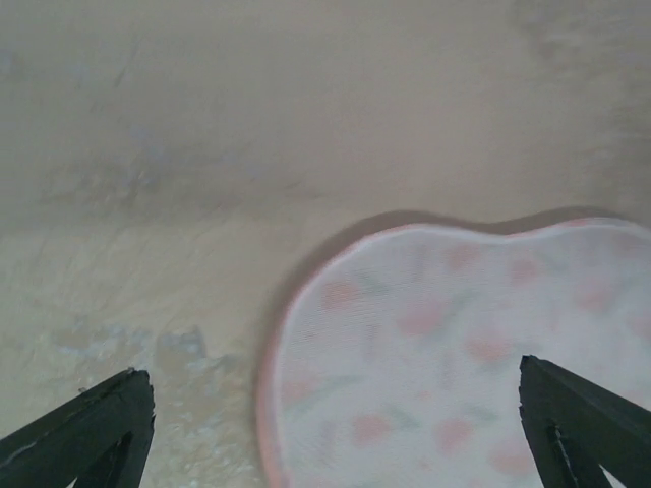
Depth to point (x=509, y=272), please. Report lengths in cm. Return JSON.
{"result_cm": 25.7}

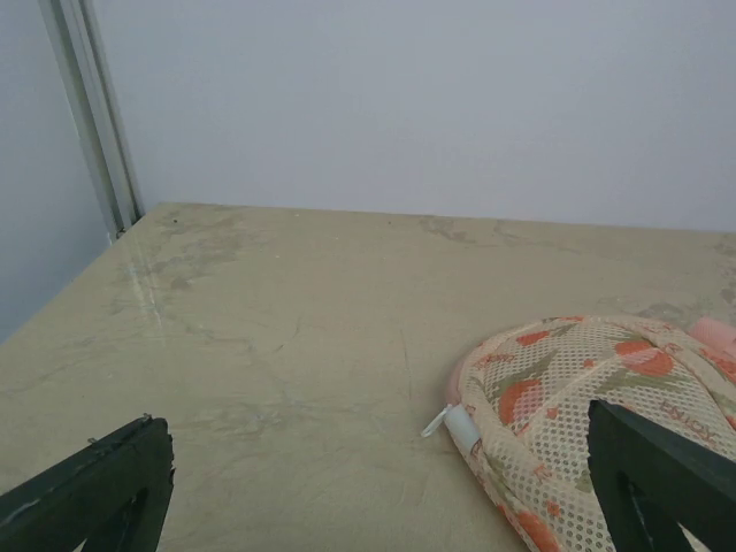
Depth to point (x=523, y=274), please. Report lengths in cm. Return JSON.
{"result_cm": 39.3}

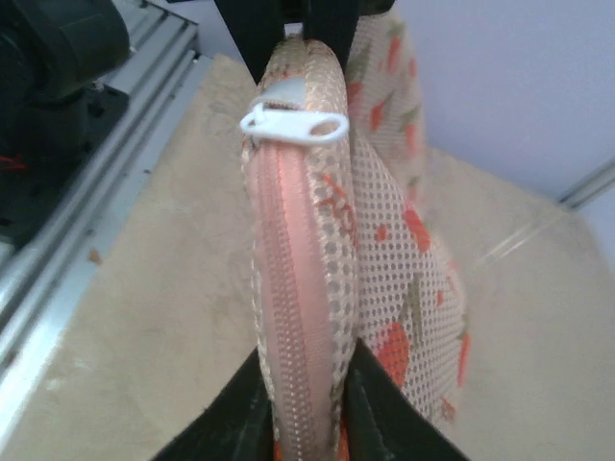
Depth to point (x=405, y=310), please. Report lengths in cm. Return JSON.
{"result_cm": 14.3}

